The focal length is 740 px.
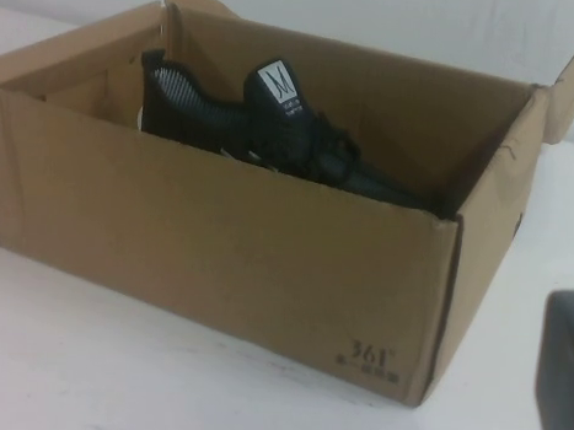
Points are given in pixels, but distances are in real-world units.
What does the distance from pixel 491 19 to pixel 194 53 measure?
0.294 meters

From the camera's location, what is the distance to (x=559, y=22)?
68.0cm

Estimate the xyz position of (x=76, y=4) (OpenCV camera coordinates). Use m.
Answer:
(-0.266, -0.268, 0.950)

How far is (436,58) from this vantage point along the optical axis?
75.3 cm

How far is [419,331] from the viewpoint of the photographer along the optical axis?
371mm

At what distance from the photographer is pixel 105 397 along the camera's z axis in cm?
40.3

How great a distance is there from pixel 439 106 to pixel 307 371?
22.4cm

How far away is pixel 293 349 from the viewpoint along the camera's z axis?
1.382 feet

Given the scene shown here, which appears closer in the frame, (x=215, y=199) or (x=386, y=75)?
(x=215, y=199)

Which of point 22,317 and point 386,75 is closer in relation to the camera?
point 22,317

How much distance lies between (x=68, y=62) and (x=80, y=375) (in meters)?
0.228

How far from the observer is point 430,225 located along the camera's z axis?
0.339m

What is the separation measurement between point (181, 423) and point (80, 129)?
170mm

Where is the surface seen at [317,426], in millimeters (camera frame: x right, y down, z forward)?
(16, 111, 390)

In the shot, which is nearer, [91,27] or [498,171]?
[498,171]

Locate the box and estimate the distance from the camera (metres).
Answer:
[210,243], 0.412 metres

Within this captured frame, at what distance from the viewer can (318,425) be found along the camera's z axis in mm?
391

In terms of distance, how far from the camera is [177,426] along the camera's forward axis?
15.21 inches
